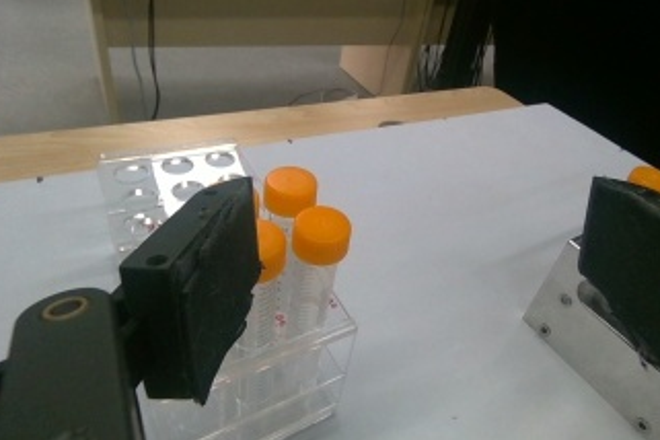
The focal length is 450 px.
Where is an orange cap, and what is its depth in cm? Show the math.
Pixel: (321, 229)
Edge pixels: (292, 235), (350, 235)
Size in the image = 350 − 292 = 58 px
Real size ≈ 2.0 cm
Distance = focal length × real size / size in the image = 450 × 2.0 / 58 = 15.5 cm
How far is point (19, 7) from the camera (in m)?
2.306
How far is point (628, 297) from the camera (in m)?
0.086
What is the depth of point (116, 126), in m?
0.429
